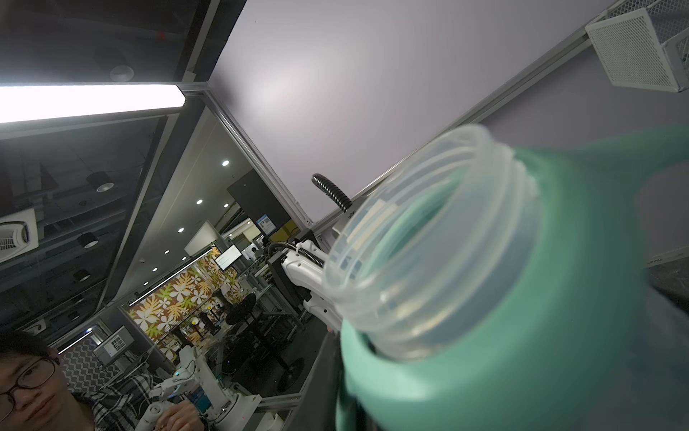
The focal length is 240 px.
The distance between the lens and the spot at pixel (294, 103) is 685 mm.
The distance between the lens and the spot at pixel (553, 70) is 439 mm.
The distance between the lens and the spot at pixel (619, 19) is 317 mm.
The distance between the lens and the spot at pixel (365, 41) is 556 mm.
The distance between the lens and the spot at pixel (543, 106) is 460 mm.
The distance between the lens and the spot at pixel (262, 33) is 644 mm.
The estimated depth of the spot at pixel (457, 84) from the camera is 517 mm.
